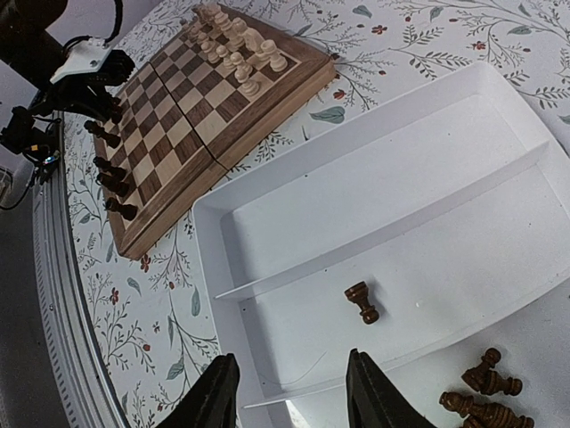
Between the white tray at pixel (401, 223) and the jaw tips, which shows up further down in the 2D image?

the jaw tips

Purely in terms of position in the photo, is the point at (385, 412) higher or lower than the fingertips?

lower

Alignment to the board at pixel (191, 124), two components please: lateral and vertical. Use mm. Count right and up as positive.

[-99, +43]

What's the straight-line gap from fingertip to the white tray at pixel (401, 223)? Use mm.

132

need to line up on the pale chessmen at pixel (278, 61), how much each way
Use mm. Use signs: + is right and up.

[-8, +103]

